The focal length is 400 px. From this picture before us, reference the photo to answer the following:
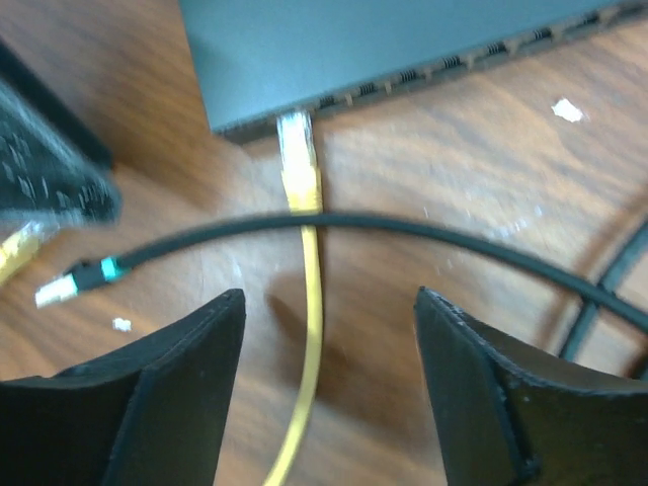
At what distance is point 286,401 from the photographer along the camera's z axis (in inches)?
6.59

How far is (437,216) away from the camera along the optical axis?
0.153 metres

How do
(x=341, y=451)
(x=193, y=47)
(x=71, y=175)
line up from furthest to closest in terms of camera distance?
(x=341, y=451) → (x=193, y=47) → (x=71, y=175)

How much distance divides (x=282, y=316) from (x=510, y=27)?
131 mm

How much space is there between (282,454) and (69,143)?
0.139m

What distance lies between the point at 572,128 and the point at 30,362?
0.257 meters

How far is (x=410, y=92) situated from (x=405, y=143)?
0.064 ft

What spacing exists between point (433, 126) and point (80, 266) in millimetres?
160

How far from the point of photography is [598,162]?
5.62 inches

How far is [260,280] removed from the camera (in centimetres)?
16.7

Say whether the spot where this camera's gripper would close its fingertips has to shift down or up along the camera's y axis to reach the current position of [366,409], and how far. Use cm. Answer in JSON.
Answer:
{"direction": "down", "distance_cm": 4.7}

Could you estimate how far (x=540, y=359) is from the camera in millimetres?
88

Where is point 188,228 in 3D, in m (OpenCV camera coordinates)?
(-0.062, -0.009, 0.172)

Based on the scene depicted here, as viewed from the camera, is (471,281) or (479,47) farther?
(471,281)

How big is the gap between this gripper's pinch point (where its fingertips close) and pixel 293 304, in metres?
0.022

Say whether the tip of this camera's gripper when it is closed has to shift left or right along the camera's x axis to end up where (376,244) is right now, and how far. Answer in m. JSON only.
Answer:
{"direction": "right", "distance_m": 0.019}

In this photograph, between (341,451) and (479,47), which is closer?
(479,47)

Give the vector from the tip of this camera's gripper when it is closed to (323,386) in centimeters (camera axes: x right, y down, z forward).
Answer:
(-0.2, 3.9, 1.5)

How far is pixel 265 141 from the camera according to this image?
16.4 centimetres

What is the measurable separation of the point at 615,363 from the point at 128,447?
0.159 m

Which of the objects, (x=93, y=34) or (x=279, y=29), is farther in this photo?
(x=93, y=34)

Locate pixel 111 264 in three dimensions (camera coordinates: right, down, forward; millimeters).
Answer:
(-93, 6, 166)

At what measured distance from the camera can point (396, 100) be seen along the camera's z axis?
0.154m

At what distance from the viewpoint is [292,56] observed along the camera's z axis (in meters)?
0.136

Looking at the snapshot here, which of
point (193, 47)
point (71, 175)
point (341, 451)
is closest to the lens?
point (71, 175)

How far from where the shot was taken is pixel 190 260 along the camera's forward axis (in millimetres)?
172

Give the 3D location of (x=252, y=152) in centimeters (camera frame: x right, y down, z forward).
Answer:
(-3.3, -4.0, 16.5)
